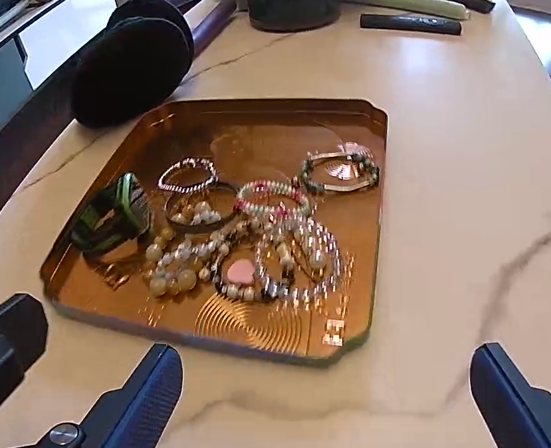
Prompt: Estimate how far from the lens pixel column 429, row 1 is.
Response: 0.551 m

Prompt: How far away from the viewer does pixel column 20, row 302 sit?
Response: 0.095 m

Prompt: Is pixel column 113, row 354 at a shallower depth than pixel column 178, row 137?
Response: Yes

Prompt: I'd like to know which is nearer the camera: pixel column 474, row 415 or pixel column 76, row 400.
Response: Pixel column 474, row 415

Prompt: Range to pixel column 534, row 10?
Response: 1.673 m

